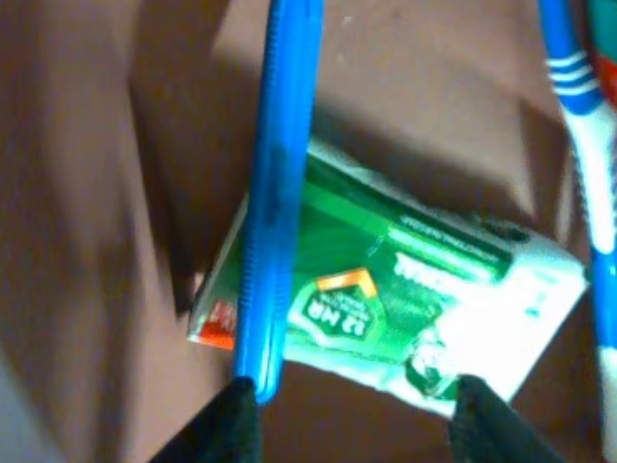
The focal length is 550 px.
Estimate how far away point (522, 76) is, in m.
0.139
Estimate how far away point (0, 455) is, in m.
0.062
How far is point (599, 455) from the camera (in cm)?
17.9
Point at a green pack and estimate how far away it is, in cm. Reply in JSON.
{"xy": [435, 295], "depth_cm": 12.6}
